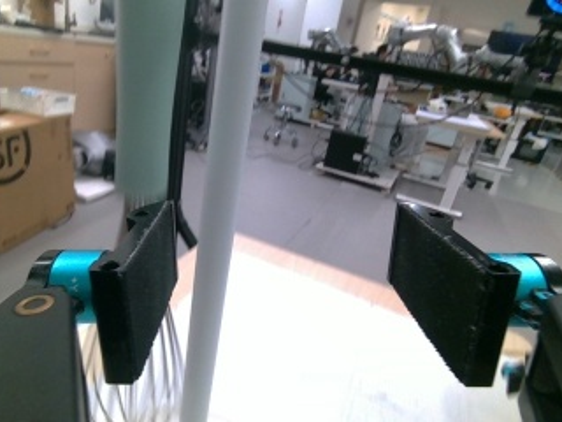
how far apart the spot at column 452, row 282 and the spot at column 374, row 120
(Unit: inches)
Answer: about 138.9 in
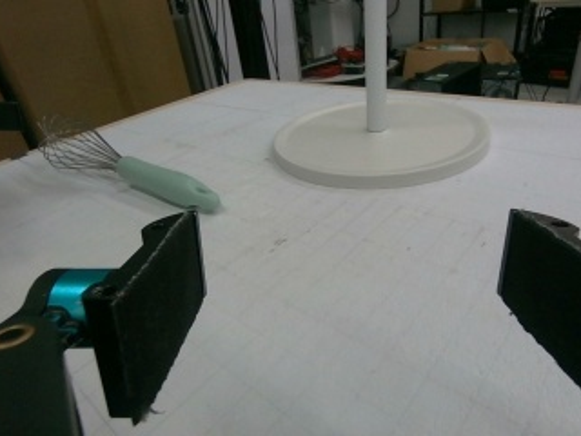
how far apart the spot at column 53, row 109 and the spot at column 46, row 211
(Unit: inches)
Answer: about 69.4 in
